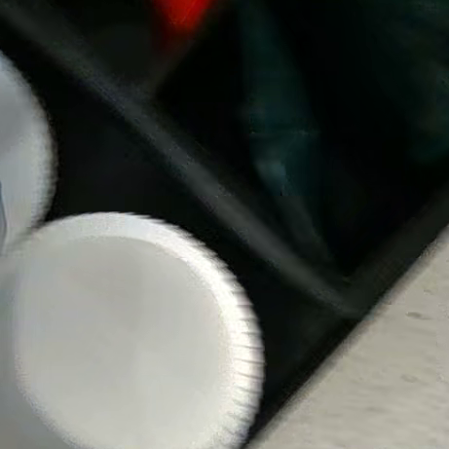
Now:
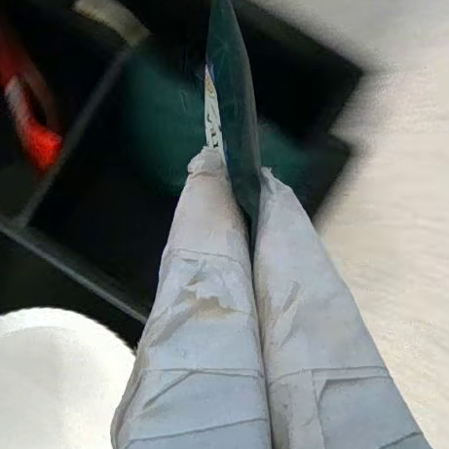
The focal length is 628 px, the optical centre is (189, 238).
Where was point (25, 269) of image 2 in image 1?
[118, 161]
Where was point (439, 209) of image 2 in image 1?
out of view
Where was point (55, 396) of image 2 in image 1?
[130, 330]
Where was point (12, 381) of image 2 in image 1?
[79, 301]
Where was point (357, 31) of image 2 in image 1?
out of view
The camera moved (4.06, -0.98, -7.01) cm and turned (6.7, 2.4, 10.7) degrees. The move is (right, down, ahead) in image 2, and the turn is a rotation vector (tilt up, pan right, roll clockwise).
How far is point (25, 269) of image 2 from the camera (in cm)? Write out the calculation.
In image 1: (118, 161)
Lens distortion: small
Without the rotation = (118, 161) rotated by (-6.7, -2.4, -10.7) degrees = (86, 251)
Disparity in x = 86 − 25 = 61 px
Pixels from centre = 86 − 189 = -103 px
Depth = (focal length × move right − pixels from centre × move ahead) ÷ disparity = (628 × 4.06 − (-103) × (-7.01)) ÷ 61 = (2549.68 − 722.03) ÷ 61 = 1827.65 ÷ 61 = 30.0 cm
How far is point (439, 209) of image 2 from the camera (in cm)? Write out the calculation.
In image 1: out of view, so can't triangulate
Depth ≈ 32.2 cm
